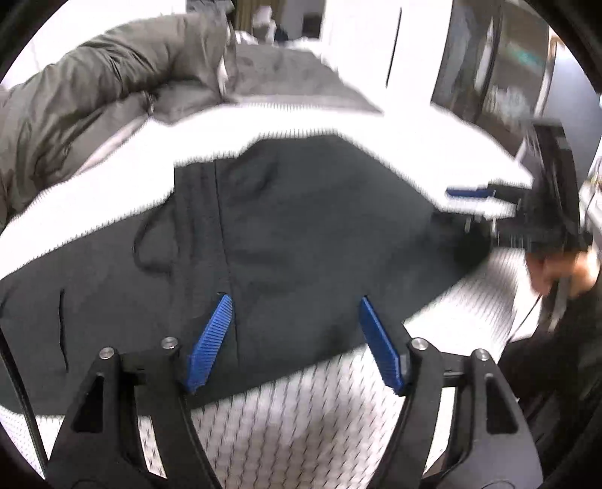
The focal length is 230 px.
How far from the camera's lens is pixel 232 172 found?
25.0 centimetres

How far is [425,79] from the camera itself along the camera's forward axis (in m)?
1.306

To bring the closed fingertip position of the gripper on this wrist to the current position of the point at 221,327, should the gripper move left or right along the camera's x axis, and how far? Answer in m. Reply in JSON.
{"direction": "left", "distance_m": 0.032}

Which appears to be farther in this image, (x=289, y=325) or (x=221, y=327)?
(x=289, y=325)

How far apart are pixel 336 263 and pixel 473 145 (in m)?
0.695

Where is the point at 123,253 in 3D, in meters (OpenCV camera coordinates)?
(-0.168, 0.014, 0.184)

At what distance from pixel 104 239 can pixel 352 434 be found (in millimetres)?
288

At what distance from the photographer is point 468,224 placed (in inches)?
9.03

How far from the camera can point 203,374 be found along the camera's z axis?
0.067 m

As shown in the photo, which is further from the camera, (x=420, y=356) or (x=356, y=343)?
(x=356, y=343)

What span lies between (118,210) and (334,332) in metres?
0.305

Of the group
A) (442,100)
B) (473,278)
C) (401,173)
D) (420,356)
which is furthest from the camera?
(442,100)

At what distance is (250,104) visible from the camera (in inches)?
21.00

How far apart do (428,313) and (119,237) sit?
30.8 centimetres

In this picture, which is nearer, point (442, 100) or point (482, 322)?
point (482, 322)

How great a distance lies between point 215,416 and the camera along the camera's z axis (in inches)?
4.32

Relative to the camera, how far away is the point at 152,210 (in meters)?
0.226

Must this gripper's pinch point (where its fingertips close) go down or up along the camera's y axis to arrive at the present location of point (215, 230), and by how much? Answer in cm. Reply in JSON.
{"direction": "up", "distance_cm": 4.3}

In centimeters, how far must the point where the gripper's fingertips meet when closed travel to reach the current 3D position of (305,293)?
4.1

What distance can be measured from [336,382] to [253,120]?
49.8 cm

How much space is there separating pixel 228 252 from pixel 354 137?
0.352 meters

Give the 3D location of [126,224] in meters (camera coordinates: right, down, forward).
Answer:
(-0.186, -0.017, 0.210)

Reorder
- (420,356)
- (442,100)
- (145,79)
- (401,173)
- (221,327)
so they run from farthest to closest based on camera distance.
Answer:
(442,100), (145,79), (401,173), (221,327), (420,356)

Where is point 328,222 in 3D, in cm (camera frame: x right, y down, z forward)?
(3.3, -1.7, 22.1)

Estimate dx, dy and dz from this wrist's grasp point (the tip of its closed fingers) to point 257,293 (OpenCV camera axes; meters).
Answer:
(-0.026, 0.005, 0.035)

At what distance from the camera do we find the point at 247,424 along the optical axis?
10.9cm

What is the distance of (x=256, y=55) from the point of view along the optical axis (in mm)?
626
